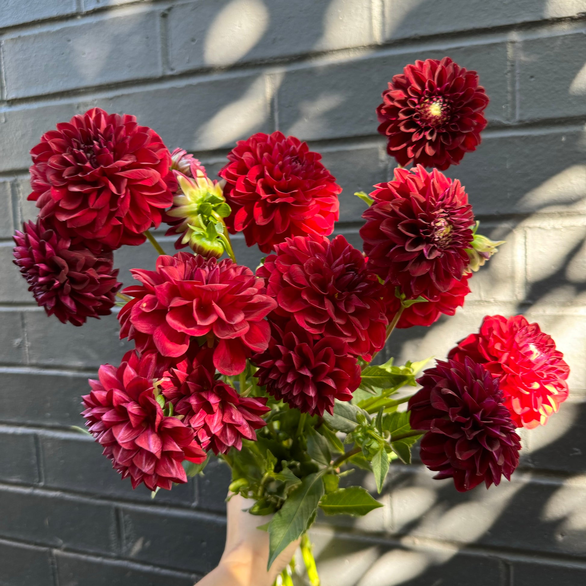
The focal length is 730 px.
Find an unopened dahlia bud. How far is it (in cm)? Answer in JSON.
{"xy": [199, 216], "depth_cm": 49.9}
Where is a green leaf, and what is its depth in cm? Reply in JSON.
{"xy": [294, 514], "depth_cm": 51.2}
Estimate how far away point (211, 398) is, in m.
0.423
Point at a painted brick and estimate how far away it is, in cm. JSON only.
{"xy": [364, 87], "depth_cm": 71.9}
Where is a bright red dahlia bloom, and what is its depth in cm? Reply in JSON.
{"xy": [198, 310], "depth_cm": 42.6}
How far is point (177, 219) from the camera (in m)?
0.503
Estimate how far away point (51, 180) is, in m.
0.478
